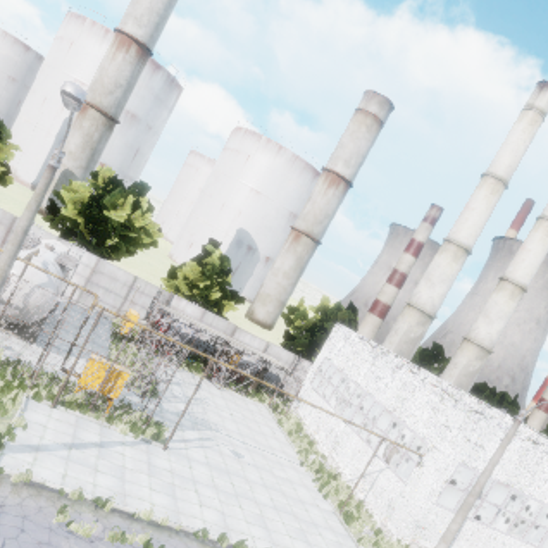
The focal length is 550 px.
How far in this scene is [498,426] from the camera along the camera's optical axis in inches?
1025

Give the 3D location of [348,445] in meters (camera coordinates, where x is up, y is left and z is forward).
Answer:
(-10.77, -4.71, 32.82)

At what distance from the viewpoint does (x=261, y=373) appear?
139 feet

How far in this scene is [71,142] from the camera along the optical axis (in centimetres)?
8333

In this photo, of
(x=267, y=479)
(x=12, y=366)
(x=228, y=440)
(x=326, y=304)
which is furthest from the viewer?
(x=326, y=304)

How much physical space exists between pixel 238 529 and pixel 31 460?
24.8 feet

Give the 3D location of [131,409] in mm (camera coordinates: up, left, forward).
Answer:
(-6443, 6550, 25373)

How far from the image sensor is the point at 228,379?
41.2m

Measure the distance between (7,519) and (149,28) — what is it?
266ft

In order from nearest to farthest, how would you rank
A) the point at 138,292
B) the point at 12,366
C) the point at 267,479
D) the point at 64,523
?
the point at 64,523, the point at 12,366, the point at 267,479, the point at 138,292

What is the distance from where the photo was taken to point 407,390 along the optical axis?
99.9 feet

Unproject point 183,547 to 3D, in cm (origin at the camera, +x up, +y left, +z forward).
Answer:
(-858, 280, 1632)

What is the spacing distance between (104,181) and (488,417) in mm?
34132

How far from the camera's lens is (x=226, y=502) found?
2112 centimetres

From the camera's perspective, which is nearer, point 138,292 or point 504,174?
point 138,292

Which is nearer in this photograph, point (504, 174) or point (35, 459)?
point (35, 459)

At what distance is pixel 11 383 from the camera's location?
2129cm

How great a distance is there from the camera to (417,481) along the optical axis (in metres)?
25.8

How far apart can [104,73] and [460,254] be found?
6007cm

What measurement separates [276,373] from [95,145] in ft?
182

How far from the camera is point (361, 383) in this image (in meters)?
35.3

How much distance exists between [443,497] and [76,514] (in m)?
26.0

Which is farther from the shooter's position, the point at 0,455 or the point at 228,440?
the point at 228,440
